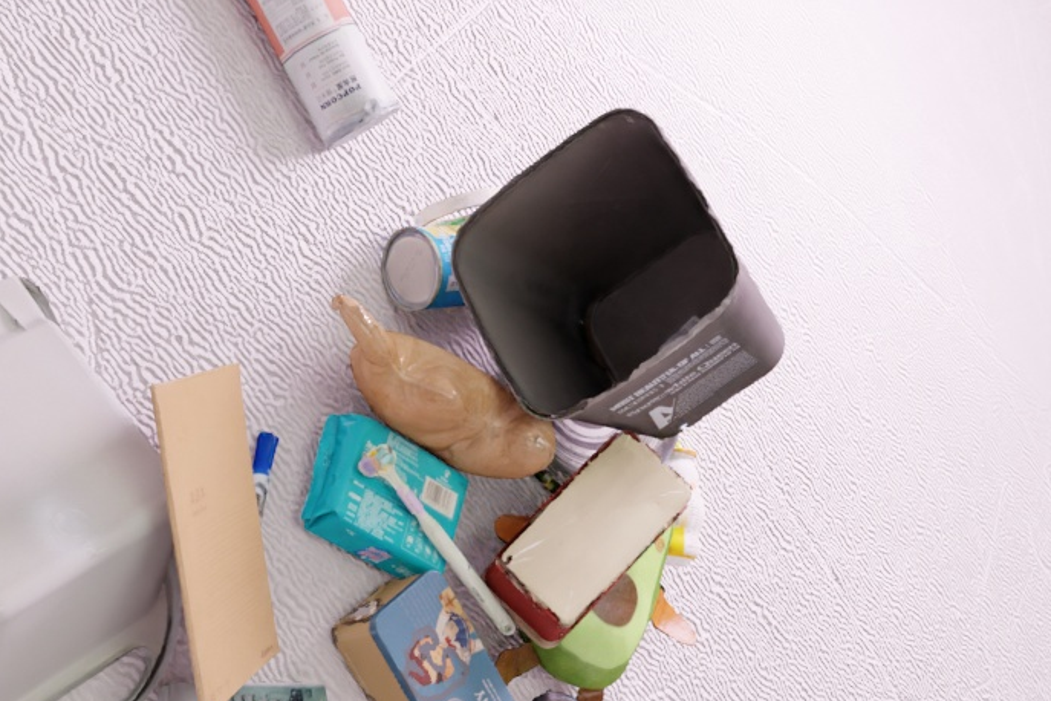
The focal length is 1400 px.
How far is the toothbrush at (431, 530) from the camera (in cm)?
107.3
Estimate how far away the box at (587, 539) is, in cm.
111.2
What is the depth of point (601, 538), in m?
1.271
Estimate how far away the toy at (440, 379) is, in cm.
108.6
